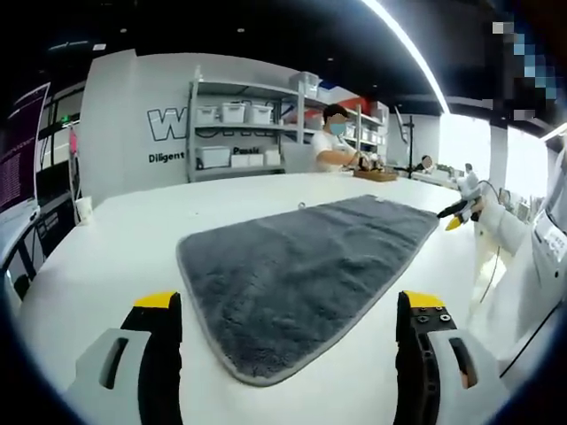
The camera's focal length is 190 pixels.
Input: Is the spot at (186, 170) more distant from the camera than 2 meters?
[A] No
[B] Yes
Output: B
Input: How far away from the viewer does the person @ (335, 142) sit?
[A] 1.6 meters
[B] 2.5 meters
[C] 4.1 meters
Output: A
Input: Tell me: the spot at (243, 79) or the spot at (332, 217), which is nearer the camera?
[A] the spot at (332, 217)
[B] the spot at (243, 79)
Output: A
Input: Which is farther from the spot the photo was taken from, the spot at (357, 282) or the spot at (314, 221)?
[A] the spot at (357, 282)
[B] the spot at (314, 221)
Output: B
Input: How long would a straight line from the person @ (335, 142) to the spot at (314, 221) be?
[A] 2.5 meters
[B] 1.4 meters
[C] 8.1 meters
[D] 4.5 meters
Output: B
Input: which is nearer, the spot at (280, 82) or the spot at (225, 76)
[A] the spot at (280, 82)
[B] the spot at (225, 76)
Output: B
